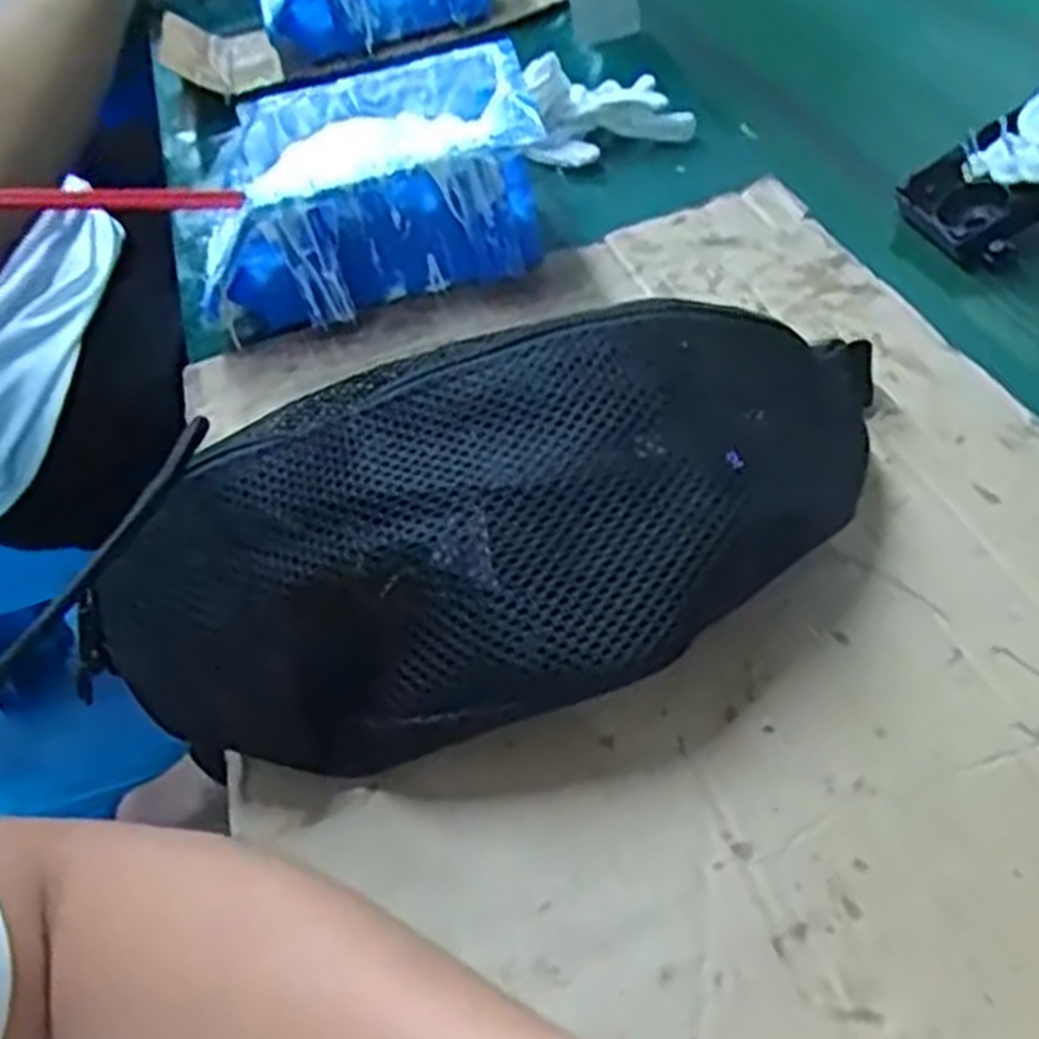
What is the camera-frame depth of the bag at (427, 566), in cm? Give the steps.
Opposite edges: (80, 651), (869, 375)
True size parallel to the image plane ≈ 28.1 cm
Size in pixels = √((869 - 80)² + (651 - 375)²) = 836 px
Focal length ≈ 1090 px
Depth = focal length · true size / size in pixels = 1090 · 28.1 / 836 = 36.6 cm
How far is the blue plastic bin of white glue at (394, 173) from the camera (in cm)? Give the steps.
Opposite edges: (219, 218), (542, 137)
True size parallel to the image plane ≈ 17.3 cm
Size in pixels = √((542 - 219)² + (218 - 137)²) = 333 px
Depth = focal length · true size / size in pixels = 1090 · 17.3 / 333 = 56.6 cm
